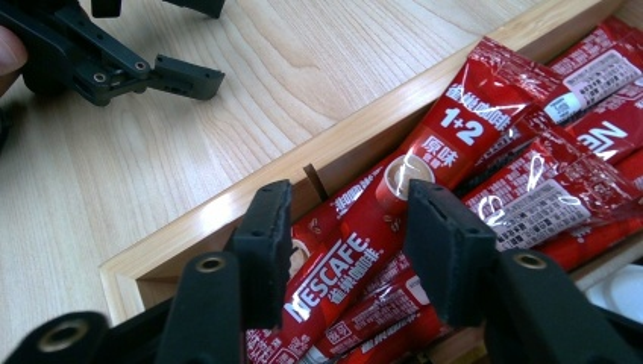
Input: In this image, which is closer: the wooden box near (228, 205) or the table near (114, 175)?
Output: That would be the wooden box.
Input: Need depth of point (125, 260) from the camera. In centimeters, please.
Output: It's roughly 11.1cm from the lens.
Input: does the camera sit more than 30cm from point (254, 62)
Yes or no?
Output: no
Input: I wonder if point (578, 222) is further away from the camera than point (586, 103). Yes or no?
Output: no
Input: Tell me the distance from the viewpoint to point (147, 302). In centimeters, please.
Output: I'd say 10.7cm.
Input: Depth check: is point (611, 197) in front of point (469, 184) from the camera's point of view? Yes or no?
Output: yes
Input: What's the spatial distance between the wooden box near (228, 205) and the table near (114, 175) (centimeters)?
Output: Around 14.8cm, point to point.
